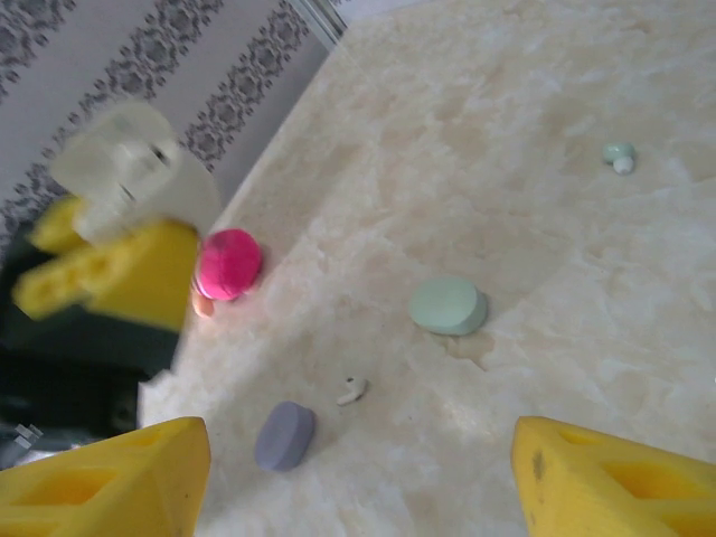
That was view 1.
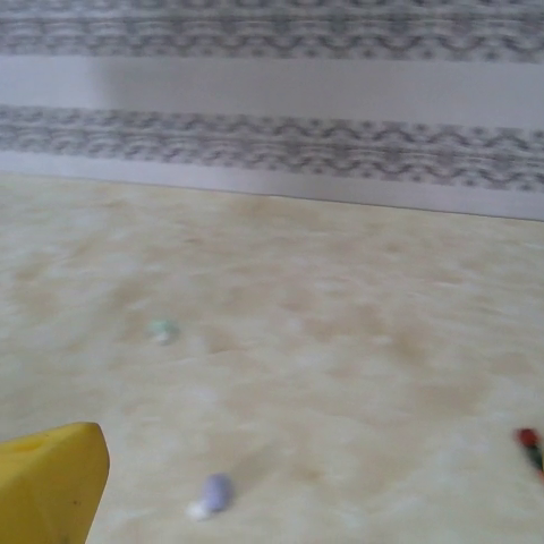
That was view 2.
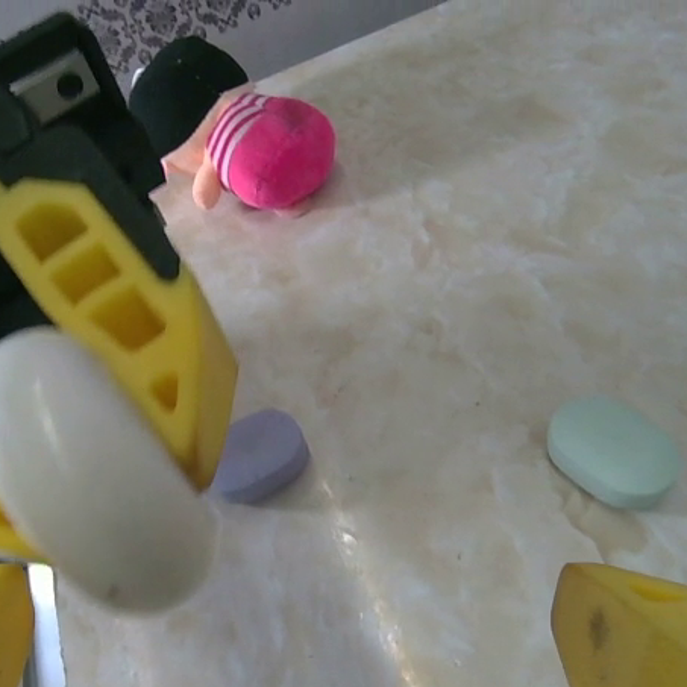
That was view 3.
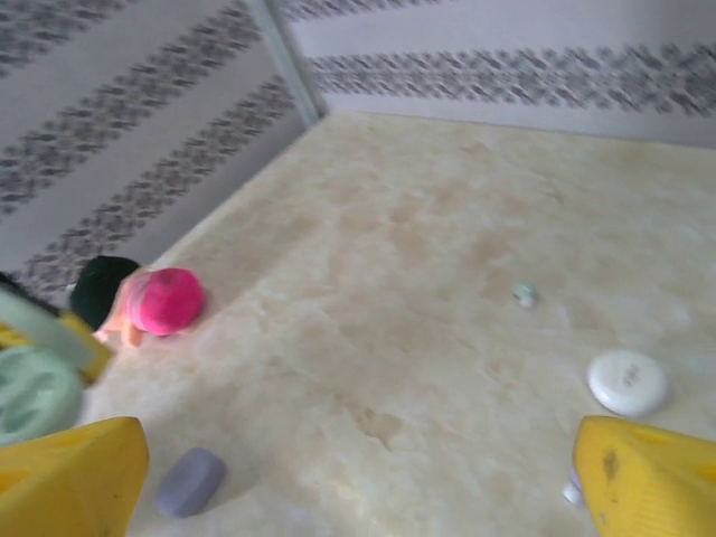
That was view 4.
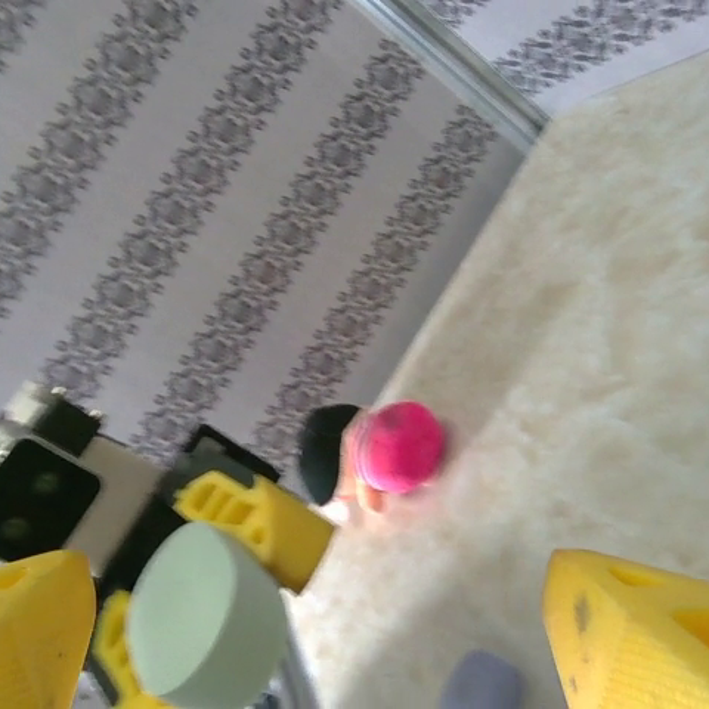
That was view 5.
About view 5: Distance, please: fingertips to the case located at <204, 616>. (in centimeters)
6.6
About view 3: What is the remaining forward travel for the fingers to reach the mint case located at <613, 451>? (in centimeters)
16.5
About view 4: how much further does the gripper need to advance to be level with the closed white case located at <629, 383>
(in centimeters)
17.3
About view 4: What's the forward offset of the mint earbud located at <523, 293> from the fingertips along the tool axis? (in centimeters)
28.5
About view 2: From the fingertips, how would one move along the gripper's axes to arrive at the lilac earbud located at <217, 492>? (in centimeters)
left: 6.8, down: 17.2, forward: 12.4
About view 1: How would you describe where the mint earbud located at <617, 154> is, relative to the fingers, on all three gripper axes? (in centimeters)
right: 18.9, up: 1.2, forward: 25.3
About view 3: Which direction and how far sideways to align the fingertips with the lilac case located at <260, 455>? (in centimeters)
left: 1.6
